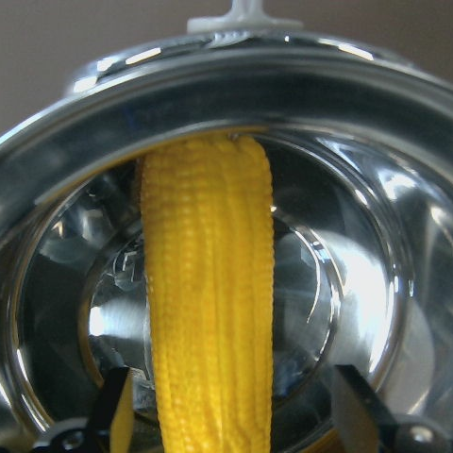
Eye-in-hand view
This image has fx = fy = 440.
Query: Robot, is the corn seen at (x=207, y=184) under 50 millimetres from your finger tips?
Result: Nope
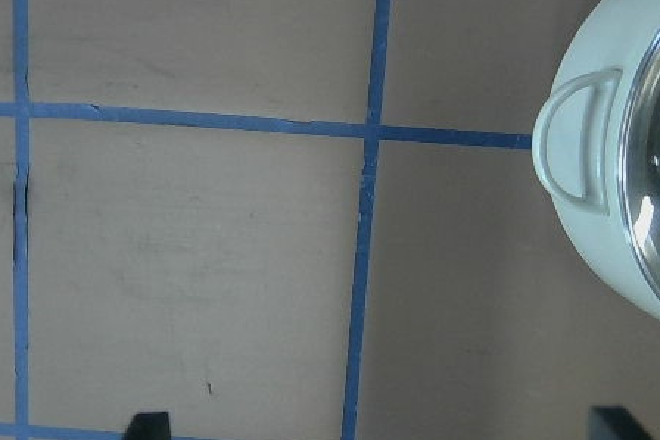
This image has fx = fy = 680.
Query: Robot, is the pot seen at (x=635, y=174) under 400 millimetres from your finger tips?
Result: Yep
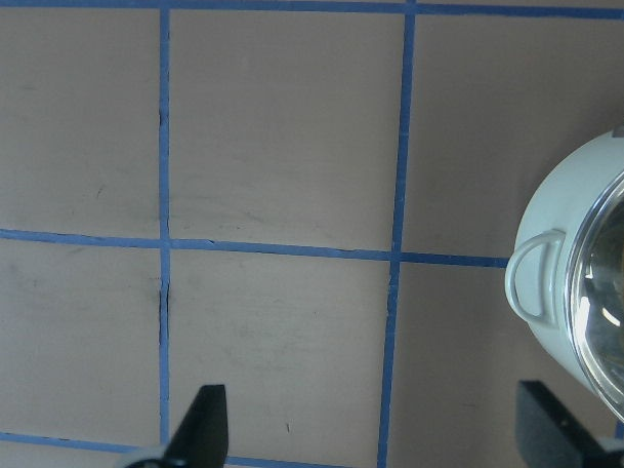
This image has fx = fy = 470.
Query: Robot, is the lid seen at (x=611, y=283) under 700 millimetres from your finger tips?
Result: Yep
